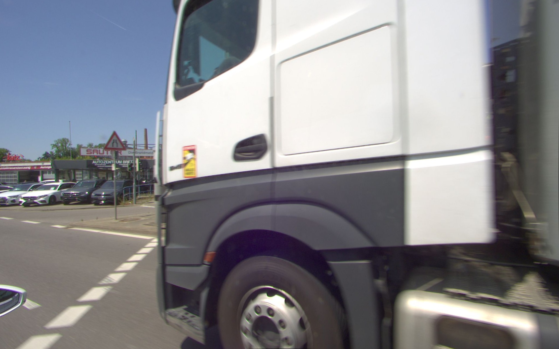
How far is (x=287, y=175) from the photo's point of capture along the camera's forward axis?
1824 mm

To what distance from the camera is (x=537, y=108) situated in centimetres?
107

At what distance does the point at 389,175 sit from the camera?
4.96 ft

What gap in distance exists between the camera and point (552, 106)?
1053mm

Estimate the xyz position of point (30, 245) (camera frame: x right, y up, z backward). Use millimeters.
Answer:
(-6392, -1613, -7336)

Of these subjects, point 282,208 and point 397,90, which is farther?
point 282,208

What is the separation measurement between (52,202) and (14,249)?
16633 mm

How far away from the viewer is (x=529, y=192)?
3.81 ft

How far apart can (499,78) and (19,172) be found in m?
82.2

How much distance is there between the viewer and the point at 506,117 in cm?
114

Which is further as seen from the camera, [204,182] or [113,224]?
[113,224]

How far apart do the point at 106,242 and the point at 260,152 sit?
24.1 ft

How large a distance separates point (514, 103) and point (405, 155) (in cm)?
45

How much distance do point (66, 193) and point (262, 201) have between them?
23.5 m

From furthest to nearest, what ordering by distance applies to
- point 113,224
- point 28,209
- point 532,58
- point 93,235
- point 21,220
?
1. point 28,209
2. point 21,220
3. point 113,224
4. point 93,235
5. point 532,58

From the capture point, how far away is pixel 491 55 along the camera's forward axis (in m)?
1.21

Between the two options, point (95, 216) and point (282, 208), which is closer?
point (282, 208)

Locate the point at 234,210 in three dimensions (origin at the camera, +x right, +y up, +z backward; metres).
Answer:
(-0.32, -0.21, -2.01)

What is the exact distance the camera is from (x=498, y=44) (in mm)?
1138

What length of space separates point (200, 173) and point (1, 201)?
26.5 m

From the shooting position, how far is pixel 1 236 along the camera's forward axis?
874 centimetres

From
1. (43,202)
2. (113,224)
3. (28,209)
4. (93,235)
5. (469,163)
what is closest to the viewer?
(469,163)

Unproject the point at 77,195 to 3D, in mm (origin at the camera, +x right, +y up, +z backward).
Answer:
(-14171, -1050, -20044)
